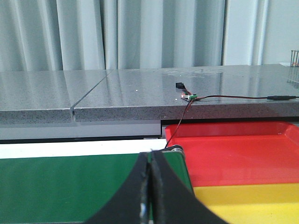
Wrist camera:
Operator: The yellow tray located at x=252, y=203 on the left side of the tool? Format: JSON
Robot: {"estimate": false}
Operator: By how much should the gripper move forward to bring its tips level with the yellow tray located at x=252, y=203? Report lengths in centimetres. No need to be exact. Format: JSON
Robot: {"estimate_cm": 20}
